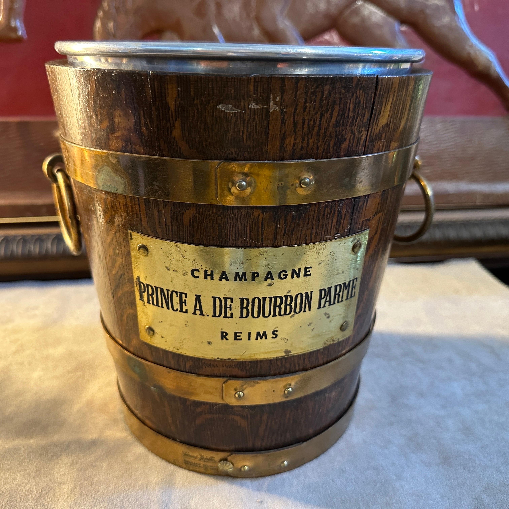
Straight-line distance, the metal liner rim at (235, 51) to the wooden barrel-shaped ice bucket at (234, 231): 90mm.
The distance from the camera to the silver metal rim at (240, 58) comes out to 301mm.
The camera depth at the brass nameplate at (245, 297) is 352mm.
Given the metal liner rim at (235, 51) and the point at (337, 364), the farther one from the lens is the point at (337, 364).
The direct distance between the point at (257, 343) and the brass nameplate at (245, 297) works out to 34mm.
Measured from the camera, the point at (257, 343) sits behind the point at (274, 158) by 51mm.
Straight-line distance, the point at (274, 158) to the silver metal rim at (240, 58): 51mm.
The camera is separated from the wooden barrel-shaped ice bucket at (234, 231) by 333mm.
